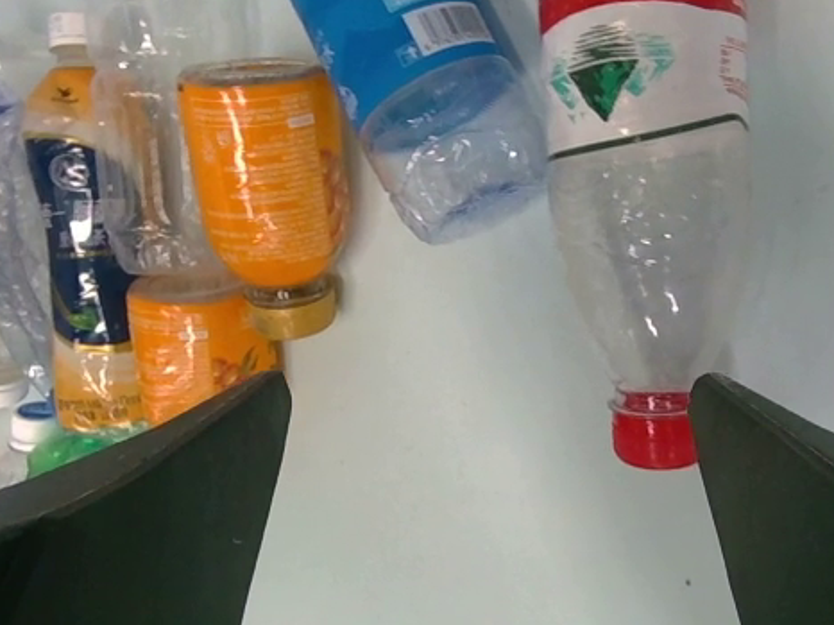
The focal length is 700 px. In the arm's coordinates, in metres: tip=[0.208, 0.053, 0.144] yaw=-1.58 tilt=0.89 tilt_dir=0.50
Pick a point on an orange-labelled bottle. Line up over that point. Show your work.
Orange-labelled bottle: at (265, 174)
Spot straight below the gripper: (627, 325)
Offset right in the picture ≈ -0.141 m
Offset up in the picture ≈ 0.050 m
Picture right, in the arm's axes = (cos(yaw), sin(yaw)) = (cos(-1.58), sin(-1.58)) = (-0.009, -1.000)
Picture up, in the arm's axes = (-sin(yaw), cos(yaw)) = (1.000, -0.009)
Move = offset right · picture right + offset up · picture up = -0.141 · (-0.009, -1.000) + 0.050 · (1.000, -0.009) = (0.051, 0.141) m
Goal = tip + move = (0.208, 0.053) + (0.051, 0.141) = (0.259, 0.194) m
Distance to move = √(0.051² + 0.141²) = 0.150 m
Lined up to begin with (within 0.02 m)? 0.150 ≥ 0.02, so no
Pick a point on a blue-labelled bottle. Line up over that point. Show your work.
Blue-labelled bottle: at (396, 13)
Spot straight below the gripper: (627, 325)
Offset right in the picture ≈ -0.075 m
Offset up in the picture ≈ 0.100 m
Picture right, in the arm's axes = (cos(yaw), sin(yaw)) = (cos(-1.58), sin(-1.58)) = (-0.009, -1.000)
Picture up, in the arm's axes = (-sin(yaw), cos(yaw)) = (1.000, -0.009)
Move = offset right · picture right + offset up · picture up = -0.075 · (-0.009, -1.000) + 0.100 · (1.000, -0.009) = (0.101, 0.074) m
Goal = tip + move = (0.208, 0.053) + (0.101, 0.074) = (0.309, 0.127) m
Distance to move = √(0.101² + 0.074²) = 0.125 m
Lined up to begin with (within 0.02 m)? 0.125 ≥ 0.02, so no
